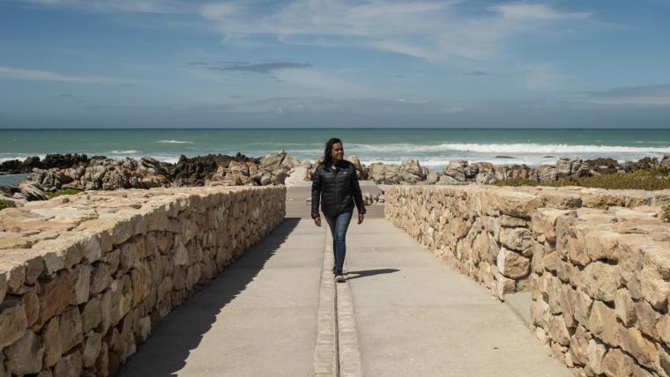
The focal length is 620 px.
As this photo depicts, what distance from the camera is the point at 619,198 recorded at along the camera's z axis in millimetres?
6324

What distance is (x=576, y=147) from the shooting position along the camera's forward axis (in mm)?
70438

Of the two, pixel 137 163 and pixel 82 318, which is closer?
pixel 82 318

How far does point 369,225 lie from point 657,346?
42.2 ft

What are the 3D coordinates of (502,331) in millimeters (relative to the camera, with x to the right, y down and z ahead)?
(1436, 1232, 5297)

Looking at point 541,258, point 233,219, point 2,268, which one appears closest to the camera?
point 2,268

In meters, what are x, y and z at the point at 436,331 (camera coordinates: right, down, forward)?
(0.88, 1.24, 5.33)

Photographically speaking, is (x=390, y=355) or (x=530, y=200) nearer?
(x=390, y=355)

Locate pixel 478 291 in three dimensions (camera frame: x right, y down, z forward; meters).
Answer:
(1.59, 1.14, 6.85)

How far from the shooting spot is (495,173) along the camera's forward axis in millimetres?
35125

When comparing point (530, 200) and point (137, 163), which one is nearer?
point (530, 200)

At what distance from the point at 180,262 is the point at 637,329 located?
14.6 ft

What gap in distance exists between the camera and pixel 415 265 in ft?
29.0

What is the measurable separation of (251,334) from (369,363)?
123 cm

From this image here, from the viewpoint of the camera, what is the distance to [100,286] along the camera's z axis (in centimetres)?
406

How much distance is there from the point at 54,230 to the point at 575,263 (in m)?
3.56

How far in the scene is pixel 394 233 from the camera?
13531 millimetres

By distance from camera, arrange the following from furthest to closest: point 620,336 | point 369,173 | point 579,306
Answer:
point 369,173 > point 579,306 > point 620,336

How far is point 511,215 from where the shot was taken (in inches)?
242

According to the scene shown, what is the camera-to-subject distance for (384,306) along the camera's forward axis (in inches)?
245

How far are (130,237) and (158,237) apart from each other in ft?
2.80

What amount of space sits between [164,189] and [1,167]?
133 ft

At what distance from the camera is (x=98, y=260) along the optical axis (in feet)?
13.3
